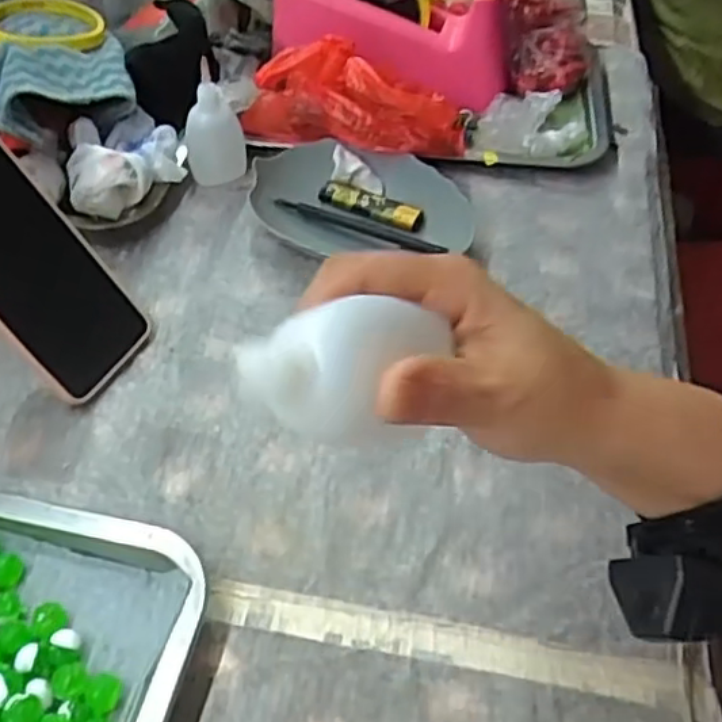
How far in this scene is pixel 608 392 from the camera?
0.28 meters

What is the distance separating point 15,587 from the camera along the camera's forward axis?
1.341 feet

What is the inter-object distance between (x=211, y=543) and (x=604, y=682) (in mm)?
199

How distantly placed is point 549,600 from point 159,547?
0.19 m

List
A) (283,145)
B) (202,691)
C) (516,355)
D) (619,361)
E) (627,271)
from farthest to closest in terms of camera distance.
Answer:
(283,145) > (627,271) > (619,361) > (202,691) > (516,355)

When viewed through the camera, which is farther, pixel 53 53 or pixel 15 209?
pixel 53 53

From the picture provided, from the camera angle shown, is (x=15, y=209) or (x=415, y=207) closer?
(x=15, y=209)

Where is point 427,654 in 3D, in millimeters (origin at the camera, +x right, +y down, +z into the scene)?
(31, 137, 395)

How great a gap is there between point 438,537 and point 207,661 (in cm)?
12.9

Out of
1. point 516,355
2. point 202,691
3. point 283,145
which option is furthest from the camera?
point 283,145

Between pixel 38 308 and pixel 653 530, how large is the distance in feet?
1.14

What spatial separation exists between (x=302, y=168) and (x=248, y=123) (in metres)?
0.06

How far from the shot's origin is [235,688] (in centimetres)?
38.2

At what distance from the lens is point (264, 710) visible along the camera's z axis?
38.0 cm

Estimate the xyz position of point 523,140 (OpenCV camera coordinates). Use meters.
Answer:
(0.124, -0.169, 0.612)

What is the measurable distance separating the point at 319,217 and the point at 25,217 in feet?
0.67

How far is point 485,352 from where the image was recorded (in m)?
0.26

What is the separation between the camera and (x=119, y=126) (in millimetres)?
587

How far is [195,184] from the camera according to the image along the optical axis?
621 millimetres

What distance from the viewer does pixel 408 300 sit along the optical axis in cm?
25.2

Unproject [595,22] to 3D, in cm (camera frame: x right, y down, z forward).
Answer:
(22.8, -33.0, 77.3)

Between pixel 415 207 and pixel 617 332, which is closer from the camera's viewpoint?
pixel 617 332

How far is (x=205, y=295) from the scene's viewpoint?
0.54m
